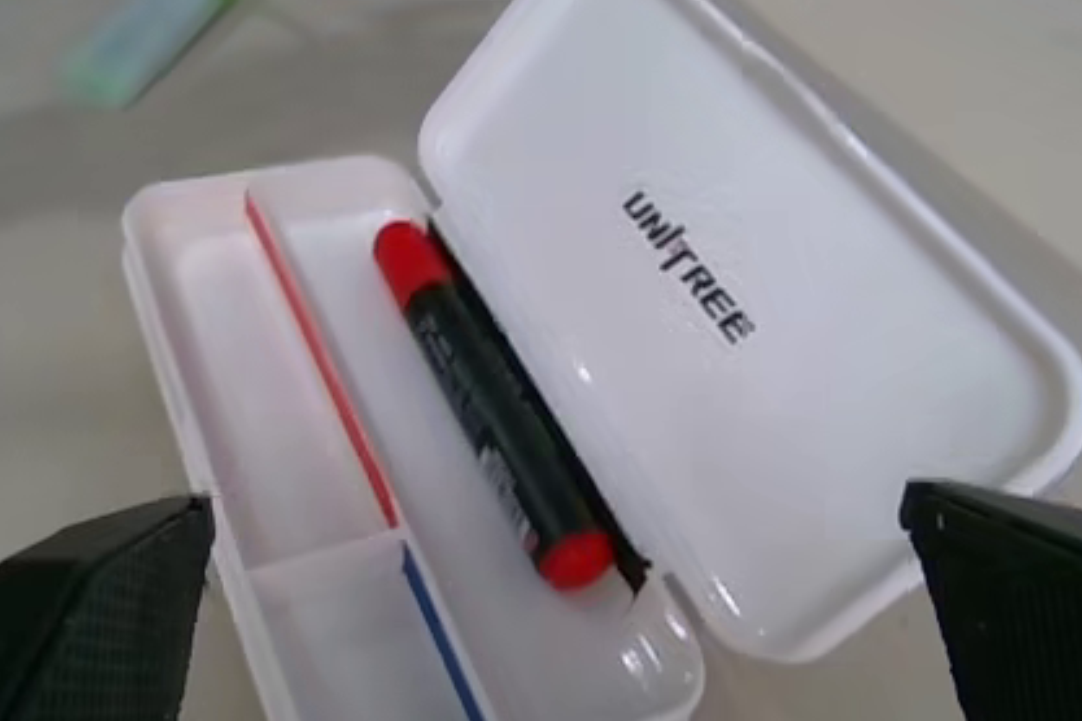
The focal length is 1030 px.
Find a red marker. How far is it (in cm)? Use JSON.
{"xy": [489, 403], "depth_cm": 24.0}
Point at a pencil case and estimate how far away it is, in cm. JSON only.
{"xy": [559, 719], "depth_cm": 20.9}
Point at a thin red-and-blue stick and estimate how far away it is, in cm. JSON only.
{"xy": [382, 496], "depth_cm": 23.7}
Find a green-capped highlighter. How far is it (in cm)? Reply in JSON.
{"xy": [159, 24], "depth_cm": 37.4}
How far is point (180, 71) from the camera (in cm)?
37.4
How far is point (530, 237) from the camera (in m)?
0.263
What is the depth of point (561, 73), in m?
0.265
